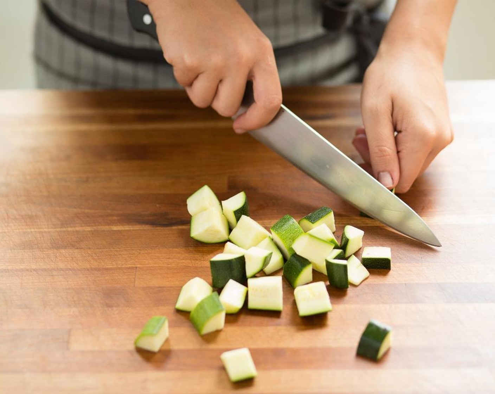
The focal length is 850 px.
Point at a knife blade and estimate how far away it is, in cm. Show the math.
Location: (341, 174)
Endpoints: (270, 123), (440, 245)
Size in pixels = sqrt((440 - 270)**2 + (245 - 123)**2) = 209 px
Physical size ~ 12.5 cm
Depth = focal length * physical size / size in pixels = 850 * 12.5 / 209 = 50.8 cm
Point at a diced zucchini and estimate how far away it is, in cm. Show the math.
Location: (286, 234)
Endpoints: (284, 256), (287, 214)
Size in pixels = sqrt((287 - 284)**2 + (256 - 214)**2) = 42 px
Physical size ~ 2.4 cm
Depth = focal length * physical size / size in pixels = 850 * 2.4 / 42 = 48.6 cm
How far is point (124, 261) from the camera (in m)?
0.479
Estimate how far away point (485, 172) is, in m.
0.545
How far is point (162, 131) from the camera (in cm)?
59.3
